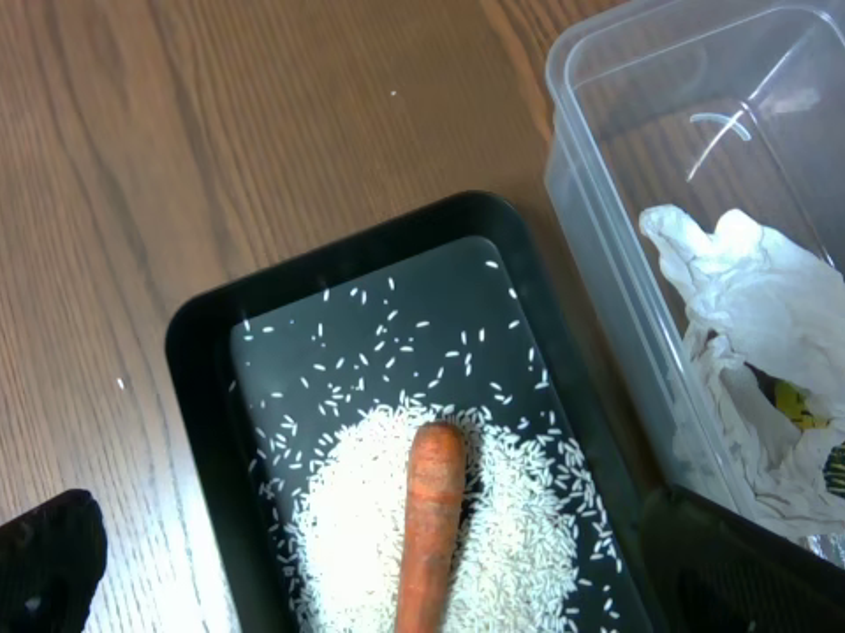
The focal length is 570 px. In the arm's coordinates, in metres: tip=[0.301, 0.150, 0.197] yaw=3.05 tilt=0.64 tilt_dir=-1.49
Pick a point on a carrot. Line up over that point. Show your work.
Carrot: at (435, 491)
Going straight down, the gripper lands at: (412, 453)
Error right in the picture ≈ 0.012 m
Error up in the picture ≈ -0.017 m
Picture right, in the arm's axes = (cos(yaw), sin(yaw)) = (cos(3.05), sin(3.05)) = (-0.996, 0.091)
Picture up, in the arm's axes = (-sin(yaw), cos(yaw)) = (-0.091, -0.996)
Move = error right × picture right + error up × picture up = 0.012 × (-0.996, 0.091) + (-0.017) × (-0.091, -0.996) = (-0.010, 0.018) m
Goal = tip + move = (0.301, 0.150) + (-0.010, 0.018) = (0.291, 0.168) m
Distance to move = √((-0.010)² + 0.018²) = 0.021 m
Lined up before moving (within 0.02 m)? 0.021 ≥ 0.02, so no
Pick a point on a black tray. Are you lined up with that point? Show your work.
Black tray: at (240, 363)
Going straight down, the gripper lands at: (412, 453)
Error right in the picture ≈ -0.097 m
Error up in the picture ≈ 0.045 m
Picture right, in the arm's axes = (cos(yaw), sin(yaw)) = (cos(3.05), sin(3.05)) = (-0.996, 0.091)
Picture up, in the arm's axes = (-sin(yaw), cos(yaw)) = (-0.091, -0.996)
Move = error right × picture right + error up × picture up = -0.097 × (-0.996, 0.091) + 0.045 × (-0.091, -0.996) = (0.093, -0.054) m
Goal = tip + move = (0.301, 0.150) + (0.093, -0.054) = (0.394, 0.096) m
Distance to move = √(0.093² + (-0.054)²) = 0.108 m
Lined up (within 0.02 m)? 0.108 ≥ 0.02, so no
